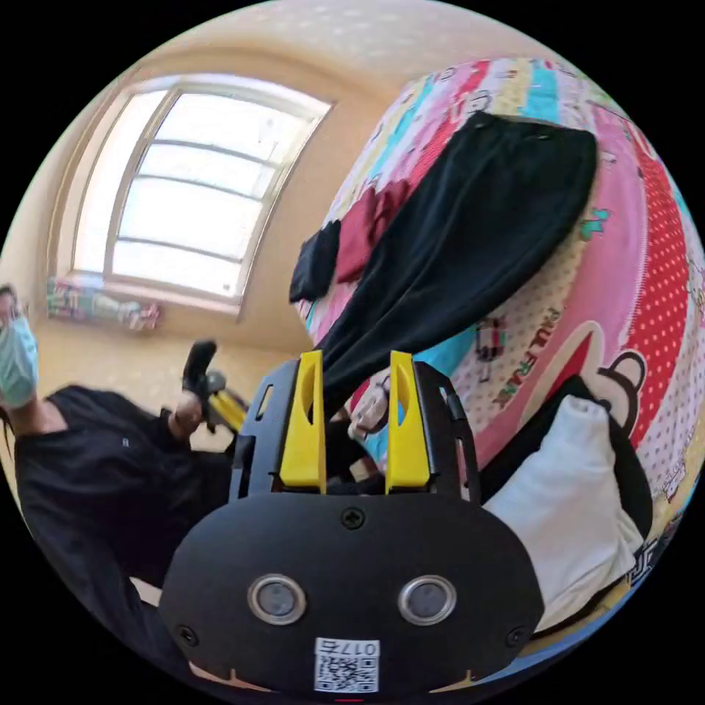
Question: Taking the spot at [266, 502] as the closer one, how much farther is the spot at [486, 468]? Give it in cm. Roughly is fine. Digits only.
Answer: 19

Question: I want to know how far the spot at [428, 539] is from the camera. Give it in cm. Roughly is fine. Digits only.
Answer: 4

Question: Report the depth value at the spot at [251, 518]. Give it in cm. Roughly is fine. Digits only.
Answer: 4

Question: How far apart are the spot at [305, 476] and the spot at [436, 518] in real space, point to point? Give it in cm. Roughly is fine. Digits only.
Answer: 4

